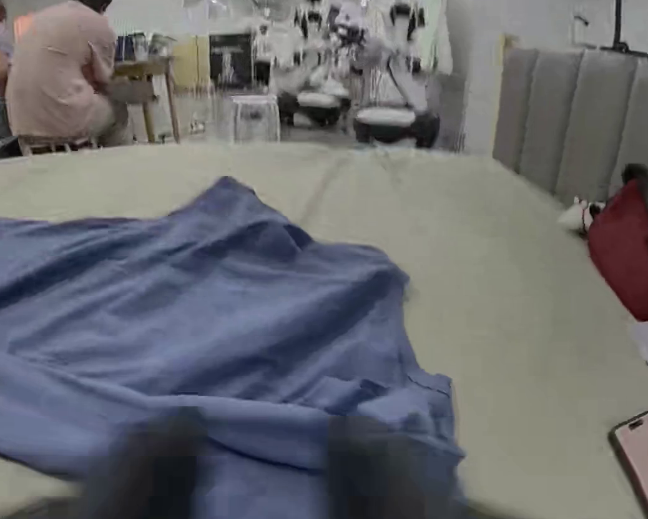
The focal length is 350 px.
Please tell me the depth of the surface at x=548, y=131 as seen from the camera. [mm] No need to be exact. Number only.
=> 708
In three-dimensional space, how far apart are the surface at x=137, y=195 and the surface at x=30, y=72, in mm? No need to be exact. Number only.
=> 1048
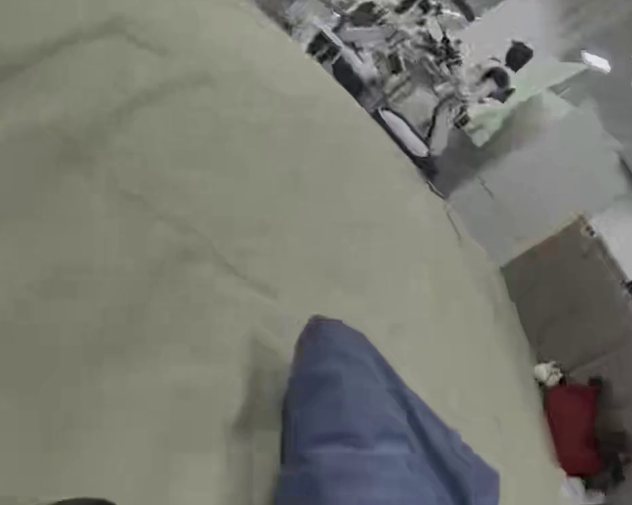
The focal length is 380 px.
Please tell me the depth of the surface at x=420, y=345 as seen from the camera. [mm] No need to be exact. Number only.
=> 307
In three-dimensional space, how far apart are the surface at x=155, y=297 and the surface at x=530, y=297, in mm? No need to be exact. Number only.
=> 1180
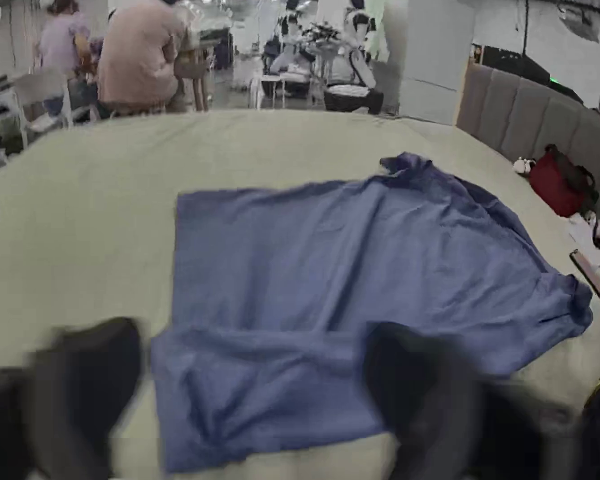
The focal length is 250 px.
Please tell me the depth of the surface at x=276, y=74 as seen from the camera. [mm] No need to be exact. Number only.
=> 3030
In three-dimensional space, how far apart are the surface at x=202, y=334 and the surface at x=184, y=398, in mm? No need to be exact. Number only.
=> 66
